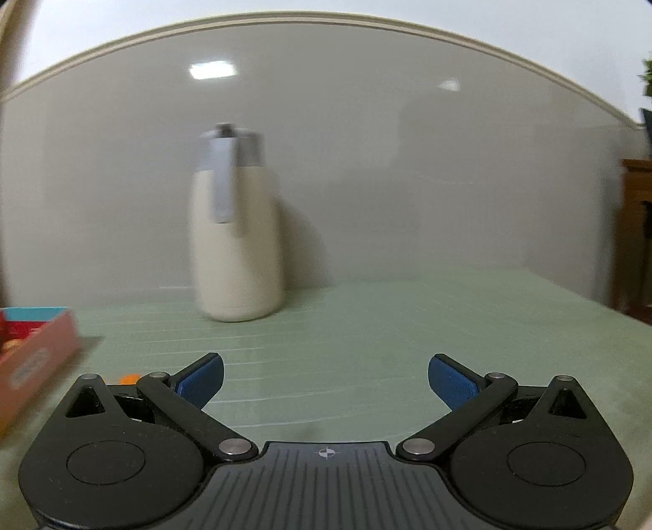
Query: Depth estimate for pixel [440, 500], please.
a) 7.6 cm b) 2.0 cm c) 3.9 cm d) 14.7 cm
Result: c)
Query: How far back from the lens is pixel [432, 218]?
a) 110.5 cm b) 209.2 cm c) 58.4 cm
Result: c)
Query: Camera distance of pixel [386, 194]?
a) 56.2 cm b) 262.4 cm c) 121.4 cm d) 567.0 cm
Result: a)
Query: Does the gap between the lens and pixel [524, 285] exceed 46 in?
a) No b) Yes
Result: a)
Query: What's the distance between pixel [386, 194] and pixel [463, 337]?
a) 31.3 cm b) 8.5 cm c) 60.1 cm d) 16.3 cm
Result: a)
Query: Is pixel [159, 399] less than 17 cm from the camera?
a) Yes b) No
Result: a)
